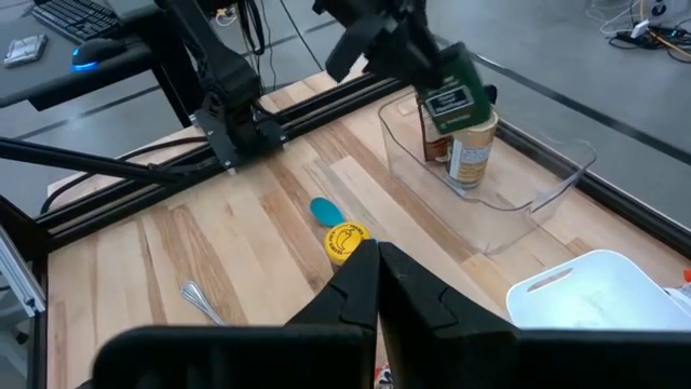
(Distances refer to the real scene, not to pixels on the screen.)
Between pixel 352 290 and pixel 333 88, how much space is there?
70.6cm

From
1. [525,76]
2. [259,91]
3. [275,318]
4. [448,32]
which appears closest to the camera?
[275,318]

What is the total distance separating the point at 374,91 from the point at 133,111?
95.81 inches

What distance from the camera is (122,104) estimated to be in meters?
2.60

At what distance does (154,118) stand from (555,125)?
2.56 metres

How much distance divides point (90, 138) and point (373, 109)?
243.9 centimetres

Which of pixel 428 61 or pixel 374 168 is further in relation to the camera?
pixel 374 168

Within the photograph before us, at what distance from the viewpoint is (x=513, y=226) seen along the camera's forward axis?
0.48 m

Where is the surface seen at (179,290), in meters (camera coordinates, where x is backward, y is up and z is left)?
(-0.476, -0.127, 0.227)

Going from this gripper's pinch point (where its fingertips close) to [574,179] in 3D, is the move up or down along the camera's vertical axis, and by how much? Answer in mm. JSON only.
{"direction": "up", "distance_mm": 40}

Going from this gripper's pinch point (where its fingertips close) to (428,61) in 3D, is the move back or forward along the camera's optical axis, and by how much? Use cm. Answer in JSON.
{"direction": "forward", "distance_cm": 22.6}

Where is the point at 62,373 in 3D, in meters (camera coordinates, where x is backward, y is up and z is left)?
(-0.418, -0.212, 0.341)

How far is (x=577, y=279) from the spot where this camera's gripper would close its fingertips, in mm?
366

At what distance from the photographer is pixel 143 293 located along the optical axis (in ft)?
1.57

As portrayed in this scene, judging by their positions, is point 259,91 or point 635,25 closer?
point 259,91

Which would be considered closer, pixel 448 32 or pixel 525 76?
pixel 525 76

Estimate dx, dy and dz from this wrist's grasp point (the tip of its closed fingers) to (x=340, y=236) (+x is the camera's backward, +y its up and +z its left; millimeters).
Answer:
(-263, -23, 16)

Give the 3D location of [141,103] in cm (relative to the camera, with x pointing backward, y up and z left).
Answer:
(-257.9, 69.1, 151.2)

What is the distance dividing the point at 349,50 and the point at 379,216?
28.3cm

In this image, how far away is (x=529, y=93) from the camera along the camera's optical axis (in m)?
2.21

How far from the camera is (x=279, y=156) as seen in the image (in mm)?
639

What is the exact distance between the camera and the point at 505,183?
53.5cm

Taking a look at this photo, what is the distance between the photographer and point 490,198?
520 mm

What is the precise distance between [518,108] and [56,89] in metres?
2.17

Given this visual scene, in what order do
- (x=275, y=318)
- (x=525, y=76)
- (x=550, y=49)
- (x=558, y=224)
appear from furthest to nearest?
(x=550, y=49), (x=525, y=76), (x=558, y=224), (x=275, y=318)

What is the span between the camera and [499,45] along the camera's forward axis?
2.64 meters

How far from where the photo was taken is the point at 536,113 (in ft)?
6.77
